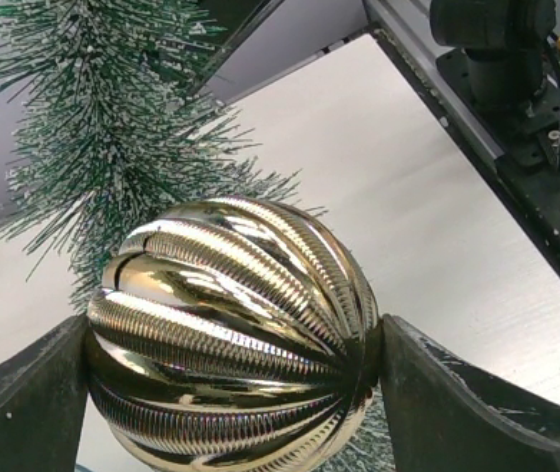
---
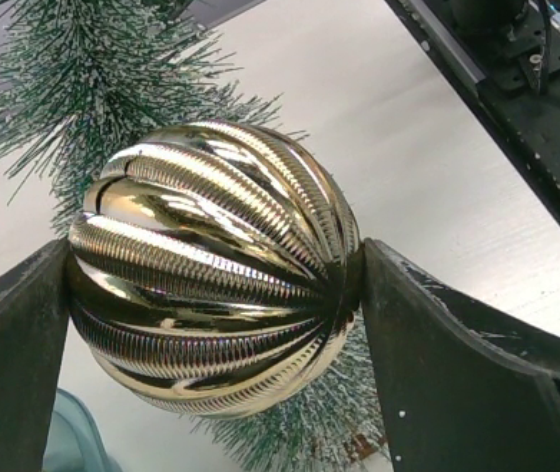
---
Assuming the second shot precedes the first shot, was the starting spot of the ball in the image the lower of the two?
no
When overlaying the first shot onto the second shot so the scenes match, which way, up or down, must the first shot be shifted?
up
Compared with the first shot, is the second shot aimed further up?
no
